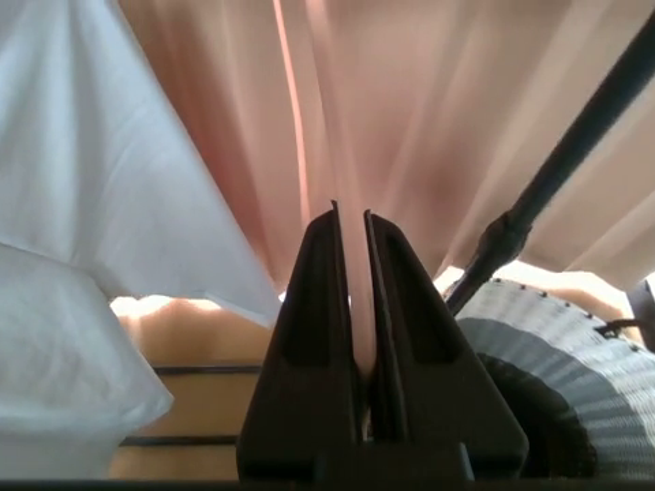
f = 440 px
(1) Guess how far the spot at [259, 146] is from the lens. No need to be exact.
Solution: 0.68 meters.
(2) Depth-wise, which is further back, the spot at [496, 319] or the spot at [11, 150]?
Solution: The spot at [496, 319].
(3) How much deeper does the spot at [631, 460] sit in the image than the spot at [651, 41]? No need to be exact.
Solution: 0.52 meters.
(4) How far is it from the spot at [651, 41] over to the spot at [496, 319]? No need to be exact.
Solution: 0.70 meters.
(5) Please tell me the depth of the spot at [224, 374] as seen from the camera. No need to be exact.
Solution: 1.03 meters.
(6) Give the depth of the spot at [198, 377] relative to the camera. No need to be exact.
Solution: 1.02 meters.
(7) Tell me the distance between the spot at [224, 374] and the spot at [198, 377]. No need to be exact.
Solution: 0.06 meters.
